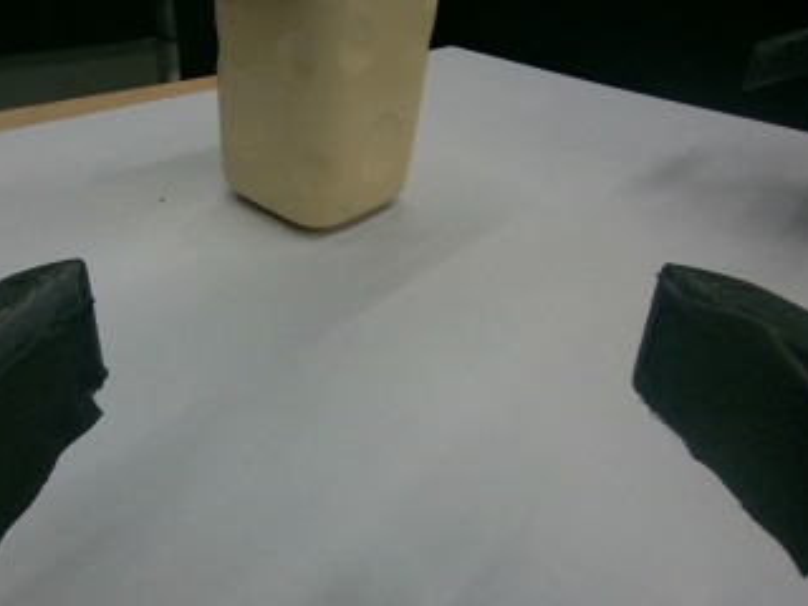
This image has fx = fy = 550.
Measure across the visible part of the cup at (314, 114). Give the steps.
Physical size ≈ 9.7 cm
Edge pixels: (220, 114), (417, 114)
Size in the image = 417 − 220 = 197 px
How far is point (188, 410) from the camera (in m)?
0.175
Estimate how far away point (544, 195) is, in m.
0.337
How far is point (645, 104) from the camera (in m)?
0.529
